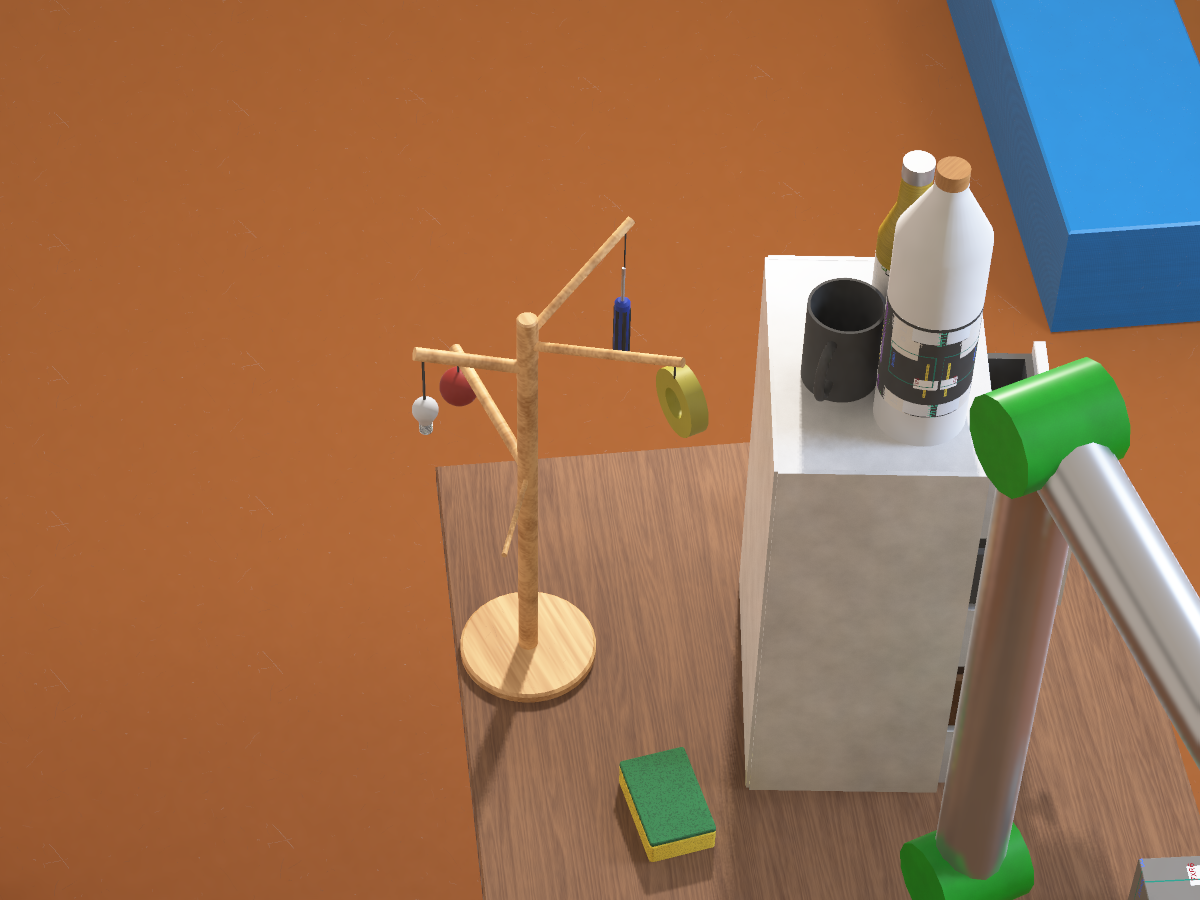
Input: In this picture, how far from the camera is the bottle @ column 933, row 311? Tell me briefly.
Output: The bottle @ column 933, row 311 sits about 2.62 m away.
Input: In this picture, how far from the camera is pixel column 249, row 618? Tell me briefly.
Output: Pixel column 249, row 618 sits about 4.22 m away.
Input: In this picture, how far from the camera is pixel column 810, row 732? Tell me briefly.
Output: Pixel column 810, row 732 sits about 3.02 m away.
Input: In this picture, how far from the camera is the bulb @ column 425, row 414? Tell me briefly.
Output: The bulb @ column 425, row 414 sits about 2.90 m away.
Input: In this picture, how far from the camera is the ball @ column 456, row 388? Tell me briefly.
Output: The ball @ column 456, row 388 sits about 3.11 m away.
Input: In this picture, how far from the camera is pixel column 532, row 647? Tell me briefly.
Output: Pixel column 532, row 647 sits about 3.20 m away.
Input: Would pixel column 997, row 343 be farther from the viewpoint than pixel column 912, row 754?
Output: yes
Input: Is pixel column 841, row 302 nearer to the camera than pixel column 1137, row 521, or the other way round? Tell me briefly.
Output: That's pixel column 1137, row 521.
